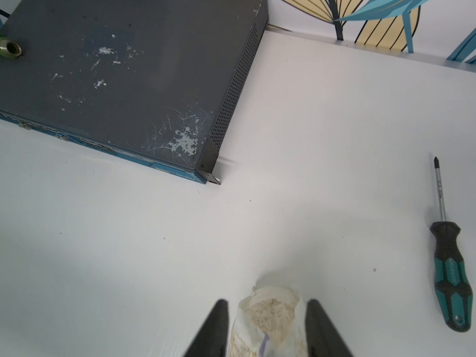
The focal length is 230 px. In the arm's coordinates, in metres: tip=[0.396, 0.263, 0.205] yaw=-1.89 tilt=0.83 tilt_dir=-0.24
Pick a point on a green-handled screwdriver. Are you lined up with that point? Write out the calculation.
Green-handled screwdriver: at (451, 282)
Spot straight below the gripper: (280, 287)
Gap right in the image ≈ 0.172 m
Gap up in the image ≈ 0.007 m
Image right, in the arm's axes = (cos(yaw), sin(yaw)) = (cos(-1.89), sin(-1.89)) = (-0.314, -0.949)
Image up, in the arm's axes = (-sin(yaw), cos(yaw)) = (0.949, -0.314)
Move = gap right × image right + gap up × image up = 0.172 × (-0.314, -0.949) + 0.007 × (0.949, -0.314) = (-0.047, -0.165) m
Goal = tip + move = (0.396, 0.263) + (-0.047, -0.165) = (0.349, 0.098) m
Length of the move = √((-0.047)² + (-0.165)²) = 0.172 m
Lined up (within 0.02 m)? 0.172 ≥ 0.02, so no
